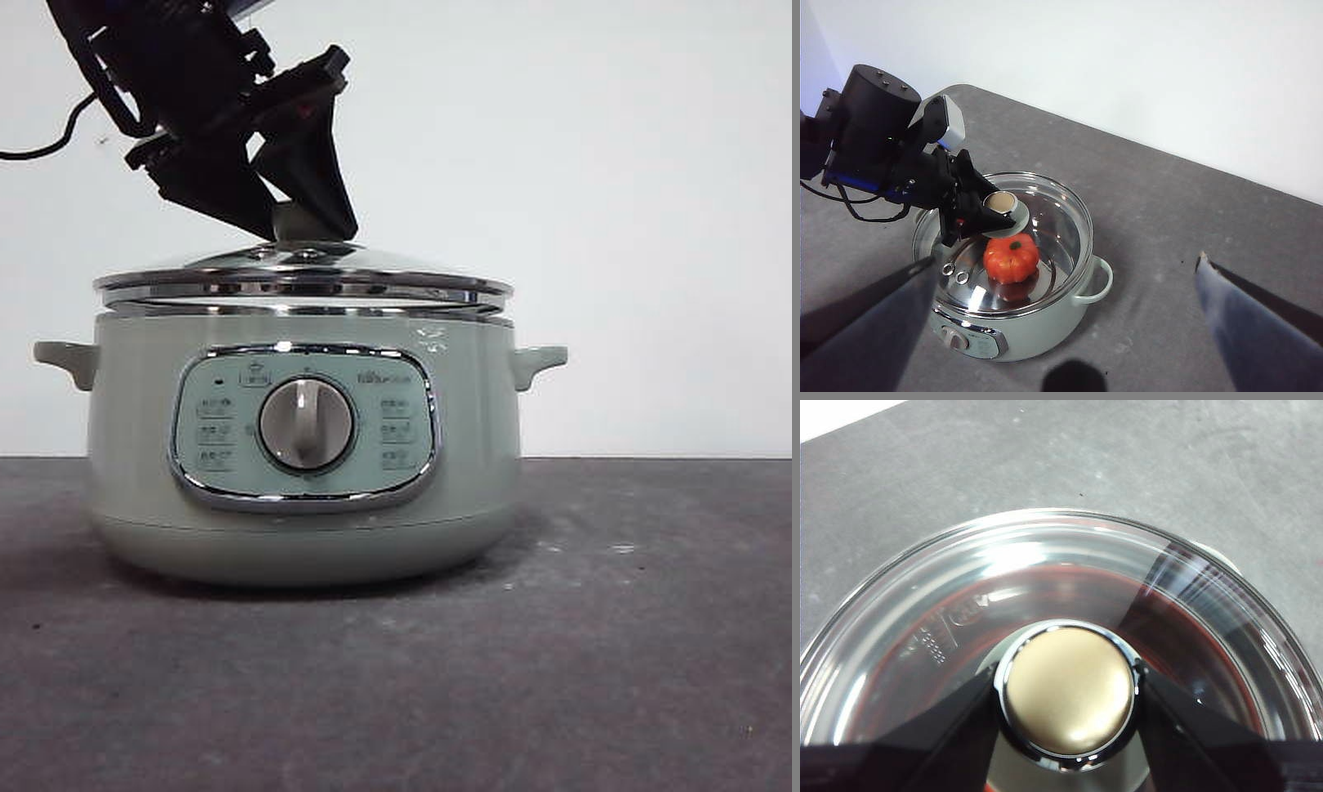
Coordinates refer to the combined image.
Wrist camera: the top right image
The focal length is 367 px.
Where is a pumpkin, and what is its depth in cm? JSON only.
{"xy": [1011, 257], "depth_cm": 52.8}
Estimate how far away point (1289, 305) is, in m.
0.095
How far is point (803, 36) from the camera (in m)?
1.234
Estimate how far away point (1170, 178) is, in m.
0.815
